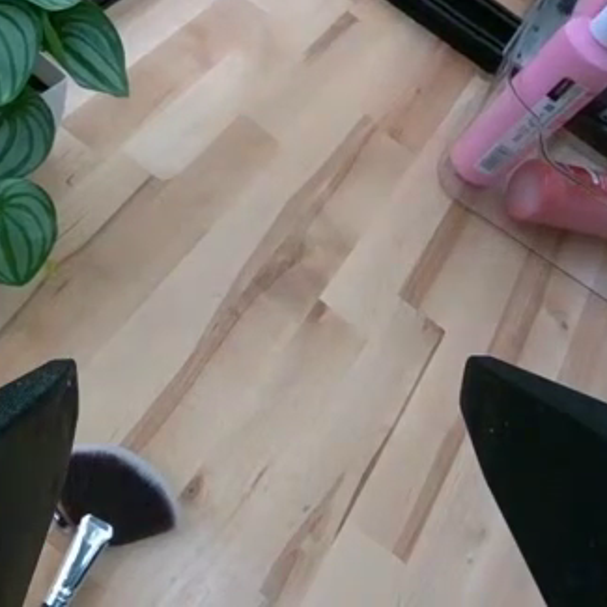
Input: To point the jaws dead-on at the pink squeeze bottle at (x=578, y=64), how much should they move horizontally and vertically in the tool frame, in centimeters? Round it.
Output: 22 centimeters to the right / 5 centimeters up
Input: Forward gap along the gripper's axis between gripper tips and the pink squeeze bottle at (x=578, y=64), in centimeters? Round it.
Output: 31 centimeters
